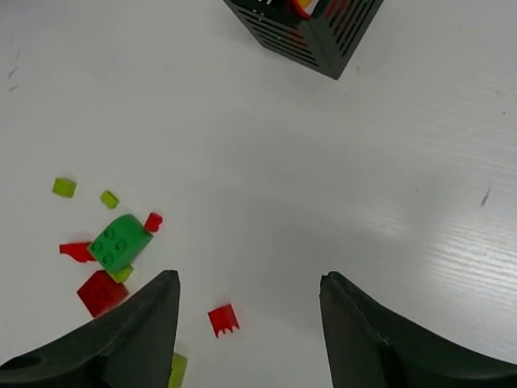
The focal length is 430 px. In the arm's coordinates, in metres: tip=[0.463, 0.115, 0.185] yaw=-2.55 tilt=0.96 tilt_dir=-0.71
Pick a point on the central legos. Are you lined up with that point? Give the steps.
Central legos: pixel (124, 242)
Spot straight below the gripper: (342, 256)
Offset right in the picture ≈ -0.185 m
Offset up in the picture ≈ 0.012 m
Picture right, in the arm's axes = (cos(yaw), sin(yaw)) = (cos(-2.55), sin(-2.55)) = (-0.830, -0.558)
Picture up, in the arm's axes = (-sin(yaw), cos(yaw)) = (0.558, -0.830)
Move = offset right * picture right + offset up * picture up = -0.185 * (-0.830, -0.558) + 0.012 * (0.558, -0.830) = (0.160, 0.093) m
Target = tip + move = (0.463, 0.115) + (0.160, 0.093) = (0.623, 0.208) m
Length of the move = sqrt(0.160^2 + 0.093^2) = 0.185 m
Lined up (within 0.02 m)? 0.185 >= 0.02, so no
